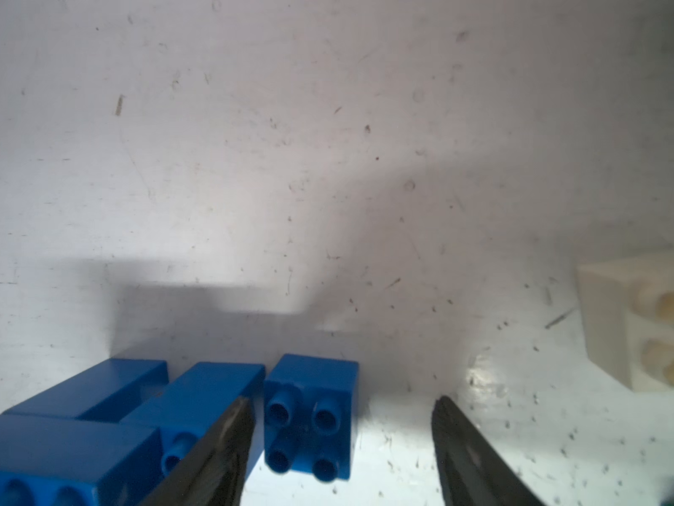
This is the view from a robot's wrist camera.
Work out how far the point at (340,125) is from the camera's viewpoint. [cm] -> 10.4 centimetres
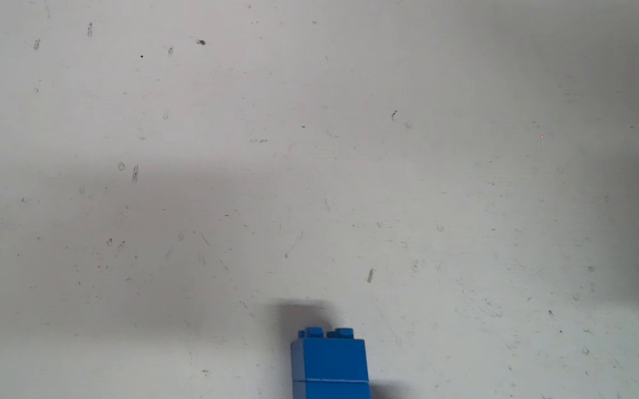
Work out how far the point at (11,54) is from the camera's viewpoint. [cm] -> 26.5 centimetres
